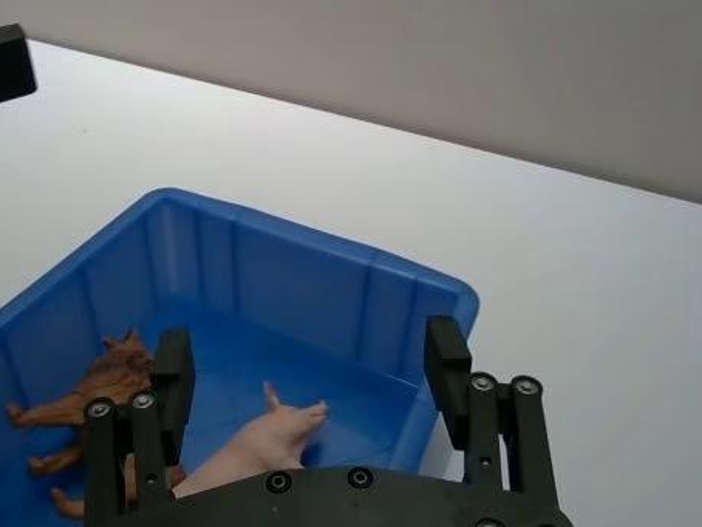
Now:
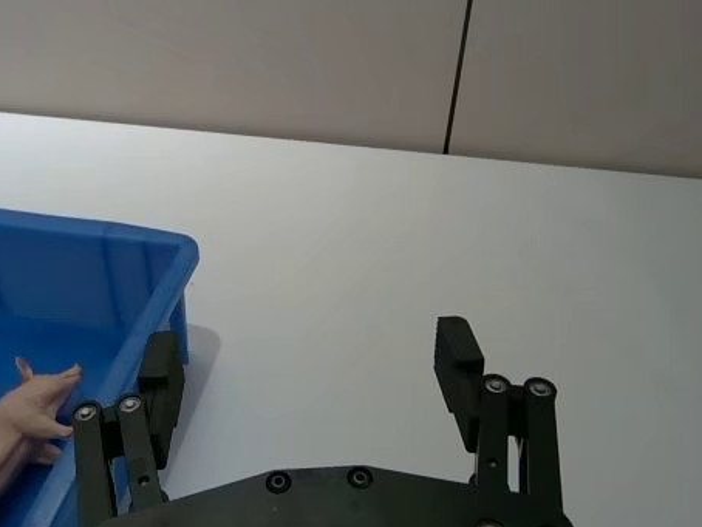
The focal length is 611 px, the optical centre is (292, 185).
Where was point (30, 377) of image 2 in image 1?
[276, 407]
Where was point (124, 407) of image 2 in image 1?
on the gripper
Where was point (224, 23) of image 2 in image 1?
[489, 26]
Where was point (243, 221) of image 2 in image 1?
[488, 255]
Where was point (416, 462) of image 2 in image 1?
out of view
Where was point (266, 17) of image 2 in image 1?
[541, 25]
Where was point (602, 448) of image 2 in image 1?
out of view
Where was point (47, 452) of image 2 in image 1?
hidden
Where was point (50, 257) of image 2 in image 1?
[303, 273]
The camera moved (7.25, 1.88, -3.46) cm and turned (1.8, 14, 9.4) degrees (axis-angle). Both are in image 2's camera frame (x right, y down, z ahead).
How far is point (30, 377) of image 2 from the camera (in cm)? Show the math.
Same point in image 1: (276, 407)
Lens distortion: small
Without the rotation = (276, 407) rotated by (-1.8, -14, -9.4) degrees = (163, 448)
Disparity in x = 163 - 30 = 133 px
Pixels from centre = 163 - 292 = -129 px
Depth = (focal length * move right - pixels from centre * move ahead) / disparity = (611 * 7.25 - (-129) * (-3.46)) / 133 = (4429.75 - 446.34) / 133 = 3983.41 / 133 = 30.0 cm
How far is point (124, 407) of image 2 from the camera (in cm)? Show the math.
Same point in image 1: it moves with the camera, so can't triangulate
Depth by eye: about 15.0 cm
